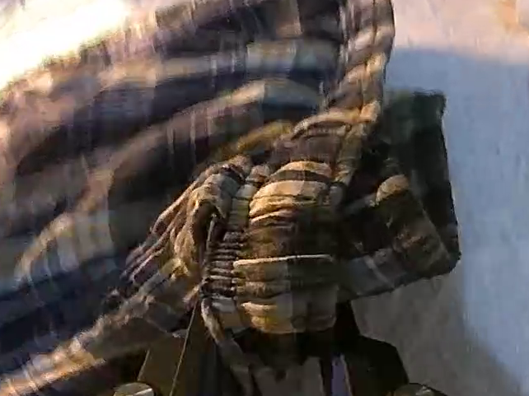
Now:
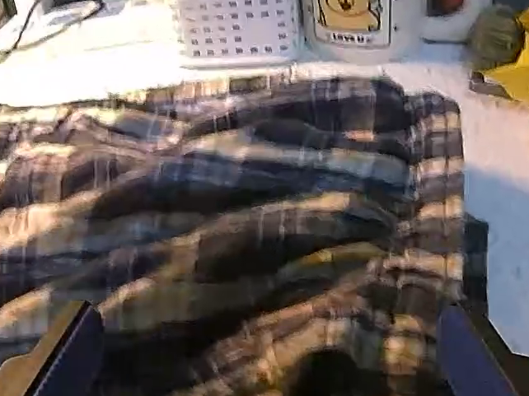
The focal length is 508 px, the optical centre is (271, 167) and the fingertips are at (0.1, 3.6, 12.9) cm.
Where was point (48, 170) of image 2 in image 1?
out of view
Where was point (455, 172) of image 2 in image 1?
[383, 37]
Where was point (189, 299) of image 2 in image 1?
[108, 225]
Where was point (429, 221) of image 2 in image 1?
[348, 84]
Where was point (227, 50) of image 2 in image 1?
out of view
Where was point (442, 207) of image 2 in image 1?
[363, 69]
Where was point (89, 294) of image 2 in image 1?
[16, 246]
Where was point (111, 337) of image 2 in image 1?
[41, 284]
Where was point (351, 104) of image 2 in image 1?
[273, 5]
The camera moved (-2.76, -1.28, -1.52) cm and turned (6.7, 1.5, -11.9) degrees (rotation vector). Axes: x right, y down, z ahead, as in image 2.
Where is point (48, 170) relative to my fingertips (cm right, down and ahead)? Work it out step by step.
In image 1: out of view, so can't triangulate
Estimated depth ~ 22.3 cm
Right of the camera ~ -10.5 cm
Down from the camera ~ 0.2 cm
Offset = (right, down, depth) - fingertips = (-10.5, 0.2, 22.3) - (0.1, 3.6, 12.9) = (-10.6, -3.4, 9.4) cm
Between the fingers? no
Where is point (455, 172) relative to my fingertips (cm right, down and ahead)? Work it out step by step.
In image 1: (383, 37)
Lens distortion: small
Without the rotation = (383, 37) rotated by (-6.7, -1.5, 11.9) degrees = (385, 123)
Parallax in x = 385 - 455 = -70 px
Pixels from centre = 385 - 271 = 114 px
Depth = (focal length * move right - pixels from centre * move ahead) / parallax = (508 * (-2.76) - 114 * (-1.52)) / (-70) = (-1402.08 - (-173.28)) / (-70) = -1228.8 / (-70) = 17.6 cm
Right of the camera ~ 6.7 cm
Down from the camera ~ 0.2 cm
Offset = (right, down, depth) - fingertips = (6.7, 0.2, 17.6) - (0.1, 3.6, 12.9) = (6.6, -3.4, 4.7) cm
Between the fingers? no
